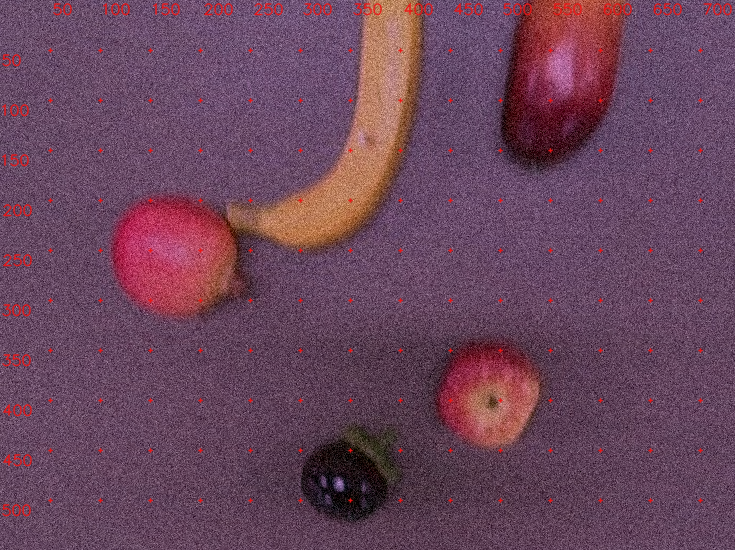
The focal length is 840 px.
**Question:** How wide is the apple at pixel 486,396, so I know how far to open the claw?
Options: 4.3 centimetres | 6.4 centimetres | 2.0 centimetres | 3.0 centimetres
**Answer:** 6.4 centimetres

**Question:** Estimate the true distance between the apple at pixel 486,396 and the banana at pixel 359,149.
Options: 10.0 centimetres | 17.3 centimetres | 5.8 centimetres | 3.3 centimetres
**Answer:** 17.3 centimetres

